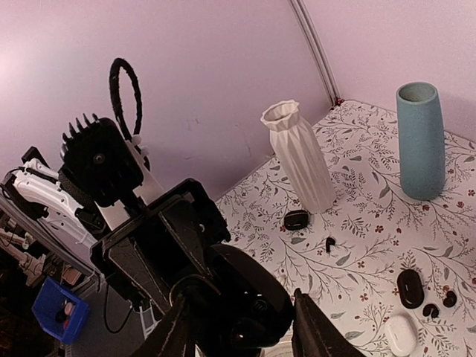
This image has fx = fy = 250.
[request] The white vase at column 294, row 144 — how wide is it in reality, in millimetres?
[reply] About 76mm across.
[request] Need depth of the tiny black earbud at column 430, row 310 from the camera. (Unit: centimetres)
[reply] Roughly 27.0cm from the viewpoint.
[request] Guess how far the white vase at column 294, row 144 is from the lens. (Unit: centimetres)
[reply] 41.4cm from the camera.
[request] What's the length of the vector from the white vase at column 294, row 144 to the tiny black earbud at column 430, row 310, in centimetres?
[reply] About 35.3cm.
